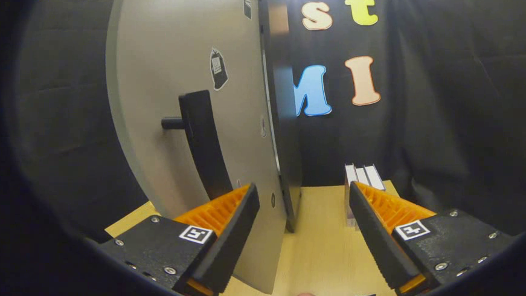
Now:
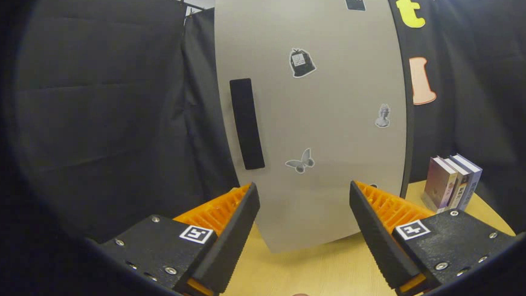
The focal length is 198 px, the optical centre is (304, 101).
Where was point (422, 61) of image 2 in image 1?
[368, 60]
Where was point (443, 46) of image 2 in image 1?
[396, 45]
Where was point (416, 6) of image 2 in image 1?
[370, 3]
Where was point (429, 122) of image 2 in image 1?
[373, 124]
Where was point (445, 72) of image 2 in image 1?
[396, 72]
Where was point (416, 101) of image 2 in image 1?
[357, 101]
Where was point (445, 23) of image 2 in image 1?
[402, 19]
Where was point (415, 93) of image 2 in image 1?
[357, 94]
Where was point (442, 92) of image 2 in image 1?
[389, 93]
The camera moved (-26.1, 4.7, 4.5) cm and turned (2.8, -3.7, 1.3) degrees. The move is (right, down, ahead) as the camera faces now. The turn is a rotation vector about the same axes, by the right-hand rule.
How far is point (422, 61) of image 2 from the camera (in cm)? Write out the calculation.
Match in image 1: (368, 60)
Lens distortion: too large to triangulate
Depth by eye ≈ 96.6 cm
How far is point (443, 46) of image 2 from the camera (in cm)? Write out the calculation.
Match in image 1: (396, 45)
Lens distortion: too large to triangulate
Depth by eye ≈ 94.9 cm
